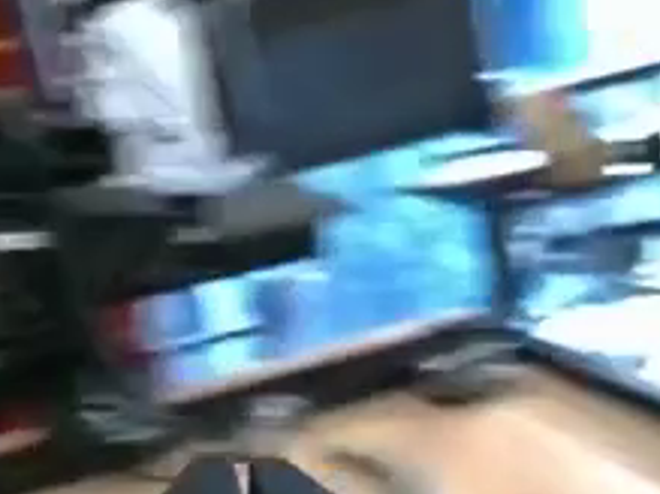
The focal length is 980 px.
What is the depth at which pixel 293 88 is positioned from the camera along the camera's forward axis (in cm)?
315.0

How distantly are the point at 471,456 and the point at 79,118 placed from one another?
0.331 m

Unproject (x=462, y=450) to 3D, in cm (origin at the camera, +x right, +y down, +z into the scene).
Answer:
(8.4, 13.4, 65.7)

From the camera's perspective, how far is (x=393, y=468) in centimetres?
64.7

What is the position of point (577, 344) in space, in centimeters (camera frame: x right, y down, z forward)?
(18.3, 7.6, 78.1)

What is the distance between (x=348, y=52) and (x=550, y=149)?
950mm

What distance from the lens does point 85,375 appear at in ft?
2.427

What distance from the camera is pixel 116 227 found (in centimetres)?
57.7

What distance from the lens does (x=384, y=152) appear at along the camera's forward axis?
10.643 feet

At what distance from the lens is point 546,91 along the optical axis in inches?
99.96

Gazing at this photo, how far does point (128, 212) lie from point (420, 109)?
2.778 m

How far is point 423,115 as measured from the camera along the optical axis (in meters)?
3.298

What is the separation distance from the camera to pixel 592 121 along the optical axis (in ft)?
8.451

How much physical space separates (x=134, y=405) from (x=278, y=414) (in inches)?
4.65

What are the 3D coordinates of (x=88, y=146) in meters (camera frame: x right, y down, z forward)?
(-0.158, -0.066, 0.629)

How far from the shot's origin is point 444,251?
3.276 metres
